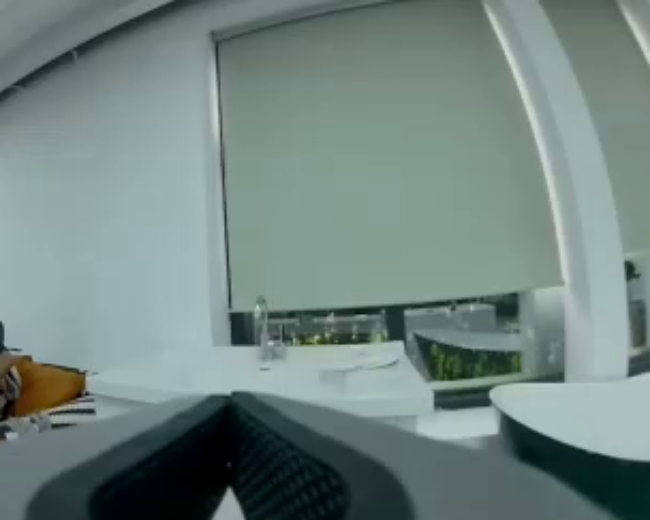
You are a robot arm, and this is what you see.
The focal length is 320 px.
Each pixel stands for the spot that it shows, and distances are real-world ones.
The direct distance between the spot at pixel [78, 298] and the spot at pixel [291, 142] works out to 137 centimetres.
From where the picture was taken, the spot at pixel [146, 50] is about 139 centimetres away.
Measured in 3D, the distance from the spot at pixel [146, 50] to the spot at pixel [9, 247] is 153 centimetres.
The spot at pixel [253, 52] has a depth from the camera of 151 centimetres.
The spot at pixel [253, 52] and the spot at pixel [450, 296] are 156 centimetres apart.
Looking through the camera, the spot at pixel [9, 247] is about 140 centimetres away.
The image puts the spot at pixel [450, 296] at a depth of 140 centimetres.
